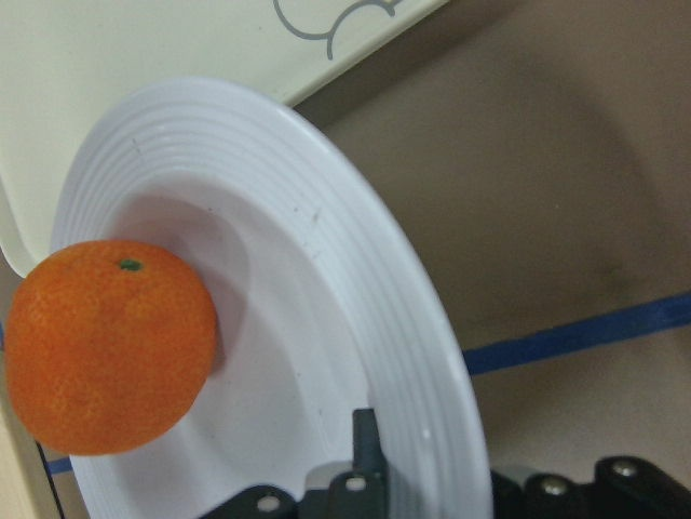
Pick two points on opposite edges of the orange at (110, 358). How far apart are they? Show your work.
Real size ≈ 7.0 cm
Endpoints: (110, 240), (110, 452)
Apparent size = 452 − 240 = 212 px
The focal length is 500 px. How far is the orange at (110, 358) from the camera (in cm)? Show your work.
Depth = focal length × real size / apparent size = 500 × 7.0 / 212 = 16.5 cm
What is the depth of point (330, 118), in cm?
20.9
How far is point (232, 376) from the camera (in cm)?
18.6
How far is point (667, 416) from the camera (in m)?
0.161
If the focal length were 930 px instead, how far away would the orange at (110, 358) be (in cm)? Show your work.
Depth = focal length × real size / apparent size = 930 × 7.0 / 212 = 30.7 cm
